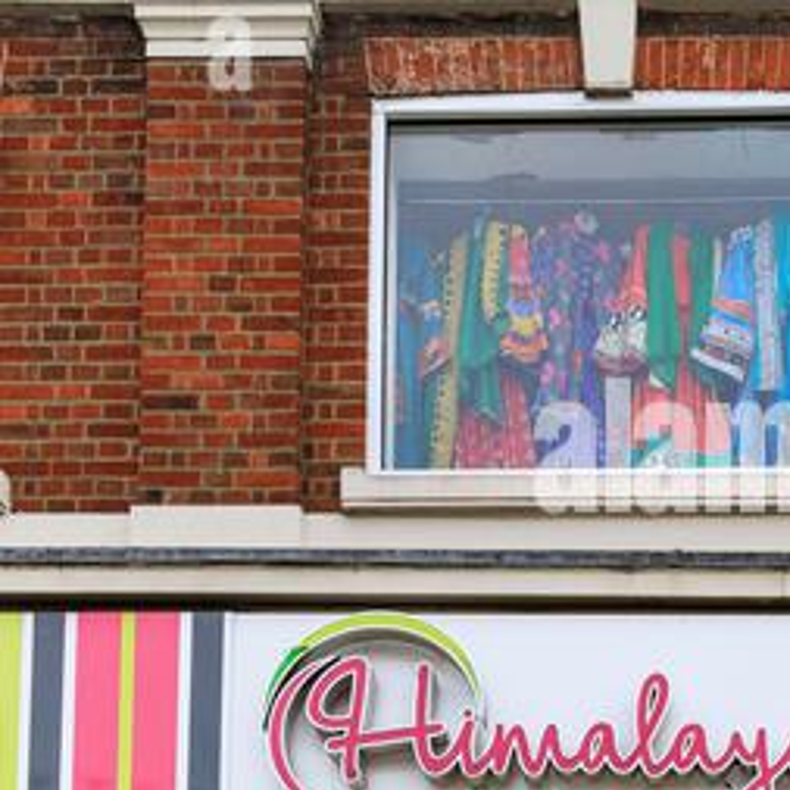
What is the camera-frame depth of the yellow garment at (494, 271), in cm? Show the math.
Edges: (495, 221), (492, 321)
Actual size across the view: about 39.2 cm
Size in pixels = sqrt((495 - 492)^2 + (321 - 221)^2) = 100 px
Focal length: about 3280 px
Distance = focal length * actual size / size in pixels = 3280 * 39.2 / 100 = 1285.8 cm
